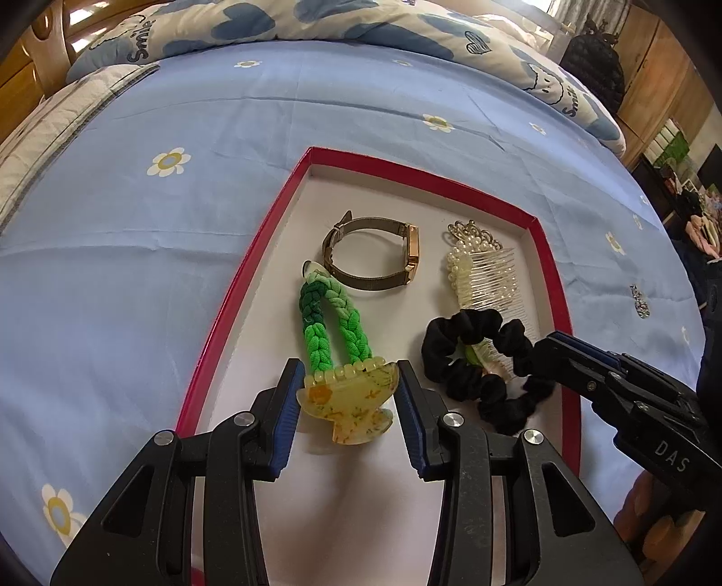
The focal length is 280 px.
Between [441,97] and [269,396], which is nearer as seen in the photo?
[269,396]

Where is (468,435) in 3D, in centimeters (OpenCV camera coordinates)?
(3.4, 4.0, 6.7)

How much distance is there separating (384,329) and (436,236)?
90 millimetres

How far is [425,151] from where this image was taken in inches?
10.13

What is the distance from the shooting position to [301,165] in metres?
0.188

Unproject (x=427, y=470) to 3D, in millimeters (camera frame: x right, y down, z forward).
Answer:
(22, 48, 63)

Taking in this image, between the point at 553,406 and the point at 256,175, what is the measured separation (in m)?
0.282

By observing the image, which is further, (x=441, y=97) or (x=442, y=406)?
(x=441, y=97)

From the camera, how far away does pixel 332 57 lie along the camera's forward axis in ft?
1.284

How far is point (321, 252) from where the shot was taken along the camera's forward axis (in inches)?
6.94

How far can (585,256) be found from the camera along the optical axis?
23.5 centimetres

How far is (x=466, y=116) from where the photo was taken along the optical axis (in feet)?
1.096

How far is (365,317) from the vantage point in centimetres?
16.0

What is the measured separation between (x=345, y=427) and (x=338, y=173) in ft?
0.618

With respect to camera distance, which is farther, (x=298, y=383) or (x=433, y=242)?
(x=433, y=242)

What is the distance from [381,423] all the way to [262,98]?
36.4 centimetres

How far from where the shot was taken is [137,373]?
0.120 m

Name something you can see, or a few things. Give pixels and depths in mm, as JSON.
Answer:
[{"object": "braid", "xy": [325, 320], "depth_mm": 151}, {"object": "clip", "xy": [350, 406], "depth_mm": 109}]
